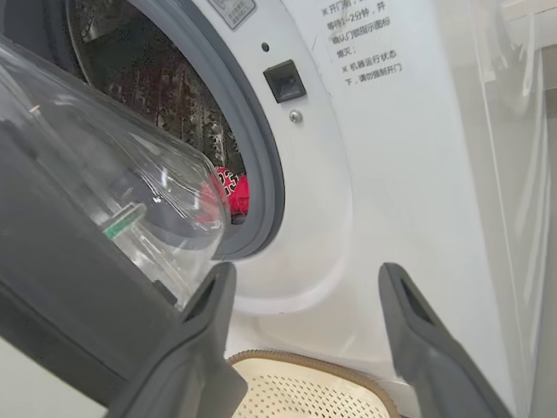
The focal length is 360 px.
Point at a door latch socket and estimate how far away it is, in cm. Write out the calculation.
Pixel: (284, 80)
Edge pixels: (277, 65), (291, 99)
Size in the image = √((291 - 277)² + (99 - 65)²) = 37 px
Real size ≈ 2.2 cm
Depth = focal length · real size / size in the image = 360 · 2.2 / 37 = 21.4 cm
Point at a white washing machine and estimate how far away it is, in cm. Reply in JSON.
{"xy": [384, 170], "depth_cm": 21.8}
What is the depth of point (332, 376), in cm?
46.1
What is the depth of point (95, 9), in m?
0.442
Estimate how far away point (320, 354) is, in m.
0.463
